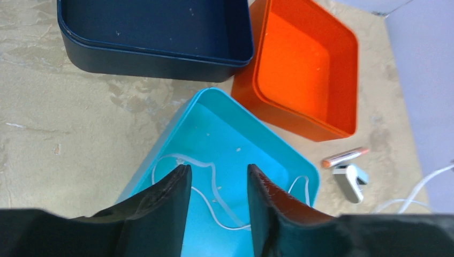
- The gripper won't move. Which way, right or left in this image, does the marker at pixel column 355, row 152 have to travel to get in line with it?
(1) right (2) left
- 2
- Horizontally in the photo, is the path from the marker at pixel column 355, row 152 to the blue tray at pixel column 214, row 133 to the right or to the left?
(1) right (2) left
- 2
